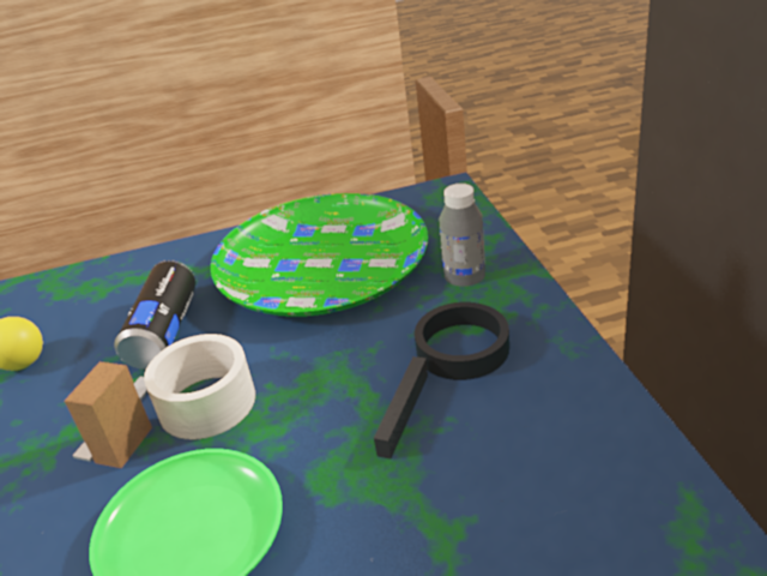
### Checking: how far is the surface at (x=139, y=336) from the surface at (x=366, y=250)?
About 29.0cm

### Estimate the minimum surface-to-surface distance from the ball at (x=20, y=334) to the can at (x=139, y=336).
About 9.4cm

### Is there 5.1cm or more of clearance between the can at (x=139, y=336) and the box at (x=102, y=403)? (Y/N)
Y

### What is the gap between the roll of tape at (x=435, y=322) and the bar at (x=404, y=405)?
About 0.5cm

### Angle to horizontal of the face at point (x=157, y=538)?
About 0°

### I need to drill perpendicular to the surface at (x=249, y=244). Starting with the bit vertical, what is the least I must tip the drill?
About 30°

